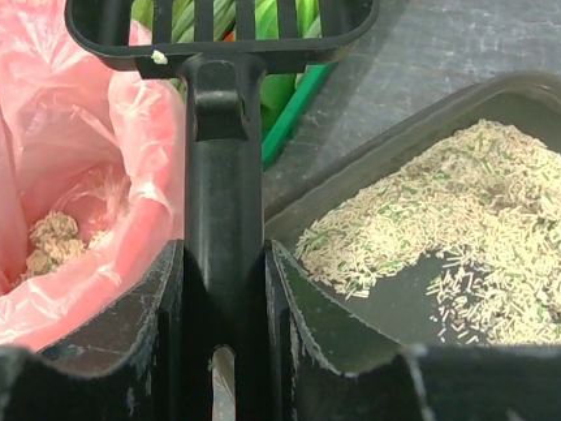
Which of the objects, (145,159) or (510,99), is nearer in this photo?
(145,159)

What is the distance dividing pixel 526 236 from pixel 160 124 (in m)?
0.336

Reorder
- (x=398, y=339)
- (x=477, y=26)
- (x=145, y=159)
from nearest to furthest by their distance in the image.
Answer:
1. (x=145, y=159)
2. (x=398, y=339)
3. (x=477, y=26)

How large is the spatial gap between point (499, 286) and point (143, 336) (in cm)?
42.7

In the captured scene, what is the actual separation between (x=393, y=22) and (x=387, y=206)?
222 mm

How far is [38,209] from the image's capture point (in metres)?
0.459

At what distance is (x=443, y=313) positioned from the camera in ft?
1.466

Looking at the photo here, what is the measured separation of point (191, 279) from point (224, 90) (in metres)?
0.050

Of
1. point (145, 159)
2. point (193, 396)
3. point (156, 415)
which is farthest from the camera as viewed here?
point (145, 159)

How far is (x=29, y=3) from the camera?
0.302 m

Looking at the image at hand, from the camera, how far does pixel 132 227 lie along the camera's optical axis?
10.14 inches

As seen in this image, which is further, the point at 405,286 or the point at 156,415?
the point at 405,286

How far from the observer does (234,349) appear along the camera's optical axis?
0.125m

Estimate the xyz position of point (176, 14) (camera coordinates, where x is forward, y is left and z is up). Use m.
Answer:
(0.187, 0.039, 0.074)

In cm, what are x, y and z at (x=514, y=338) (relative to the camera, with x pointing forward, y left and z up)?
(43.7, -19.0, -10.4)

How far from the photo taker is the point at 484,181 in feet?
1.559

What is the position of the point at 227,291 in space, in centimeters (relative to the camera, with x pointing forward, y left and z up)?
(12.8, 1.4, -2.0)

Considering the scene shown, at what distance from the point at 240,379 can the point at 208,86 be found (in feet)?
0.246

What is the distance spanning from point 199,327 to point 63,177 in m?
0.373

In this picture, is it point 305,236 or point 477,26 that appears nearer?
point 305,236

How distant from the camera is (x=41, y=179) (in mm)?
430

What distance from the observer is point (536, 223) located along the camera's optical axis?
1.486ft

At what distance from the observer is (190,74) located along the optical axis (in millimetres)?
149
